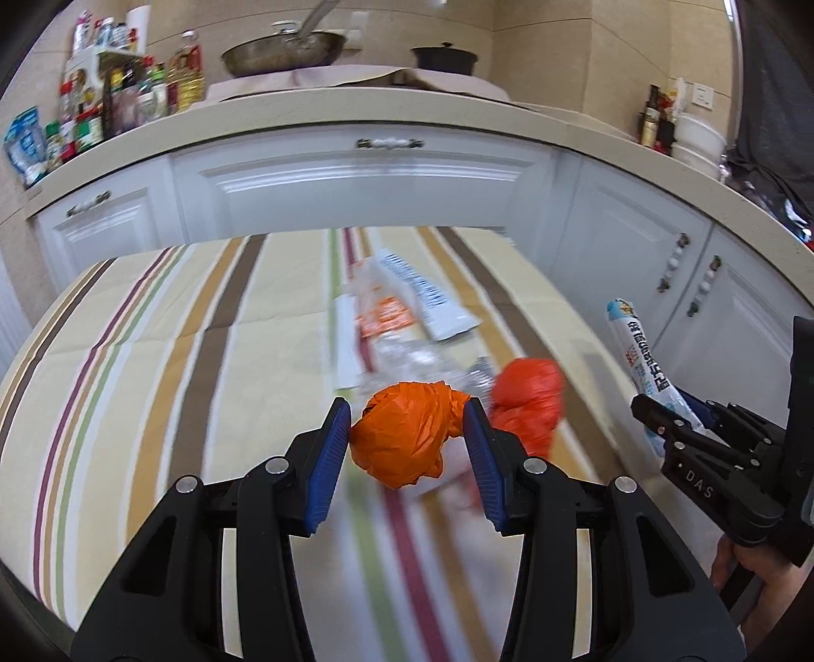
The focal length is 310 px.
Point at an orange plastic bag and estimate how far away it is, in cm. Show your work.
Location: (405, 423)
Edges: (365, 409), (440, 447)
Apparent size = sqrt((440 - 365)^2 + (447 - 409)^2) = 84 px
Real size ≈ 3.4 cm
Depth = focal length * real size / apparent size = 310 * 3.4 / 84 = 12.5 cm
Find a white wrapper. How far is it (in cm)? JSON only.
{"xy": [651, 380], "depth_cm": 16.9}
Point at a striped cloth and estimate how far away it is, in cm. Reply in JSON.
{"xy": [176, 361], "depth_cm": 22.4}
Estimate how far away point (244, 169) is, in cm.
43.6
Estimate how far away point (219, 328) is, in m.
0.261
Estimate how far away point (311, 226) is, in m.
0.547
